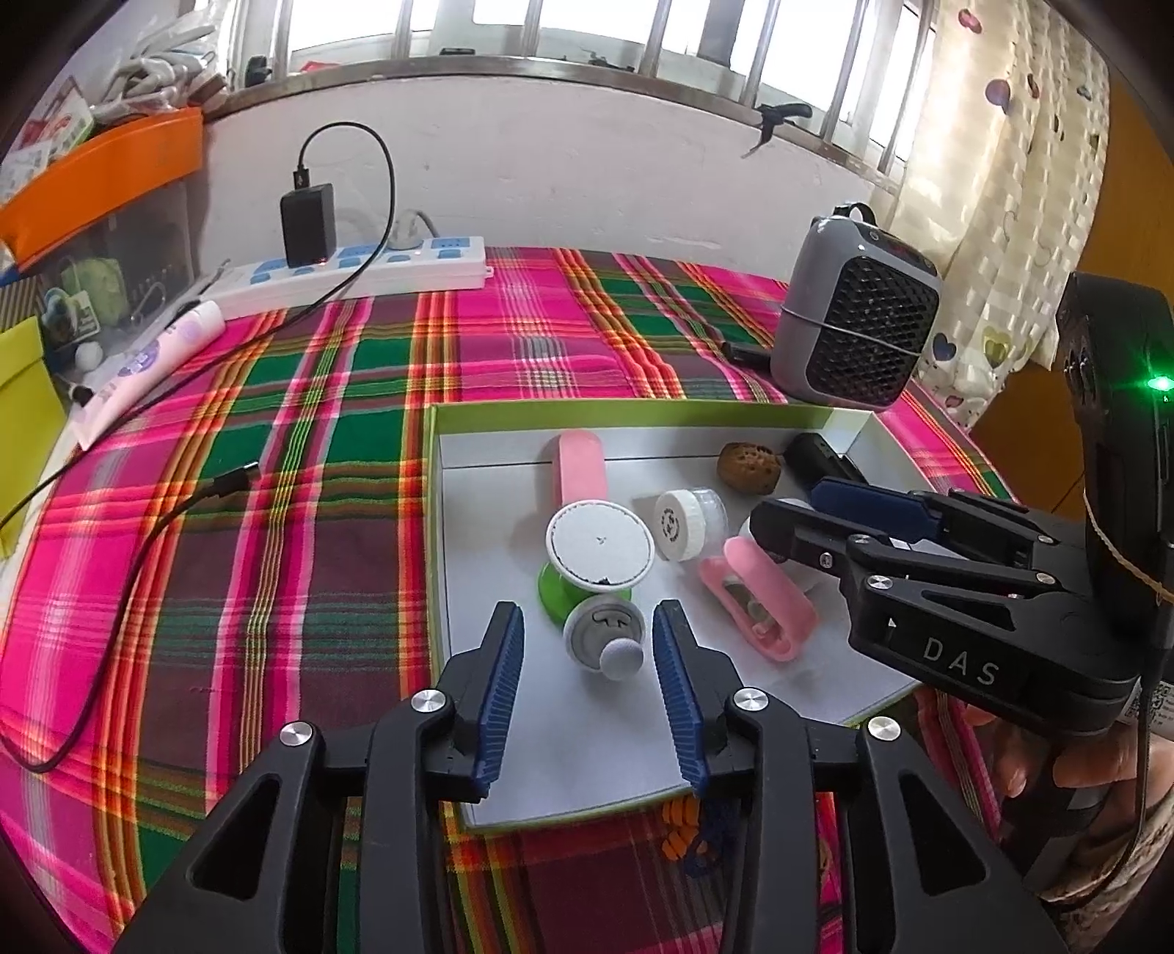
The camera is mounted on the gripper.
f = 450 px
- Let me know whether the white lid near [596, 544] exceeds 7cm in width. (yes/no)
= No
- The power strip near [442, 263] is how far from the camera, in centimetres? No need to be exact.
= 30
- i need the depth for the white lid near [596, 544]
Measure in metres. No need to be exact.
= 0.14
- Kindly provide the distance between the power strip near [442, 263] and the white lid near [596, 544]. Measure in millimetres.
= 280
